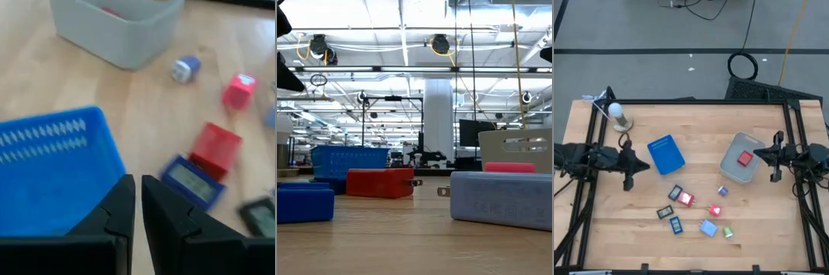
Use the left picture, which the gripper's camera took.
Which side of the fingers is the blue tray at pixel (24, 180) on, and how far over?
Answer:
Best guess: 0.106 meters left.
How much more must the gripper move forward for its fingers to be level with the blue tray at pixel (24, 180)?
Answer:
Around 0.137 meters to go.
